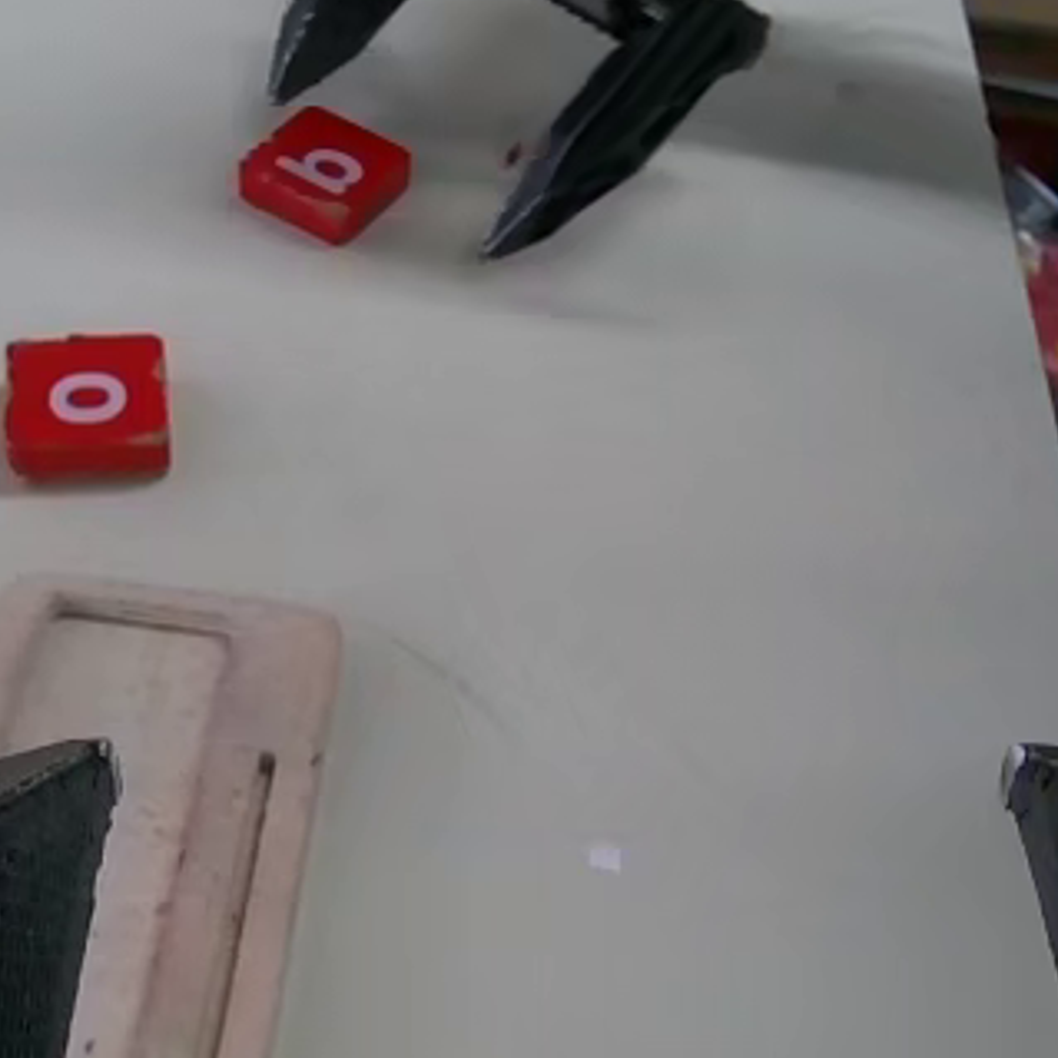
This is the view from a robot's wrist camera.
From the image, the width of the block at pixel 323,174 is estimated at 32 mm.
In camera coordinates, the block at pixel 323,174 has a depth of 299 mm.
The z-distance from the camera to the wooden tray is 224 mm.
